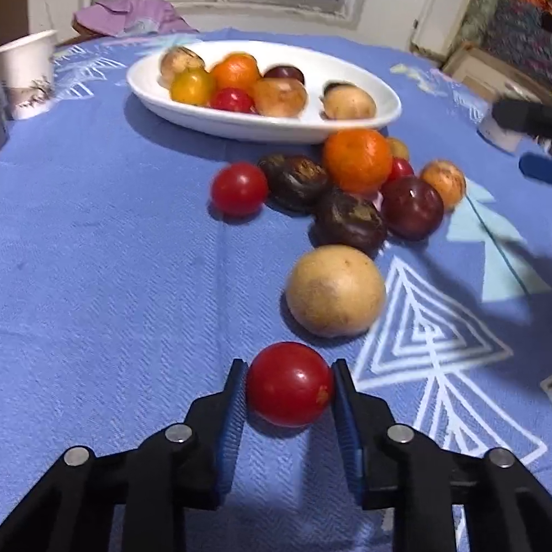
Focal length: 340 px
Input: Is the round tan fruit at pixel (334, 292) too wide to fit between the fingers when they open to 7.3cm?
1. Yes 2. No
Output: 2.
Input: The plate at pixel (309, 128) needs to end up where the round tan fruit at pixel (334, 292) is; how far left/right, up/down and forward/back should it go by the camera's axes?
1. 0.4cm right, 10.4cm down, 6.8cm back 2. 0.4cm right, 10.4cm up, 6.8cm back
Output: 1.
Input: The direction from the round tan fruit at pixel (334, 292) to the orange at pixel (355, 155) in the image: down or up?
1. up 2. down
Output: 1.
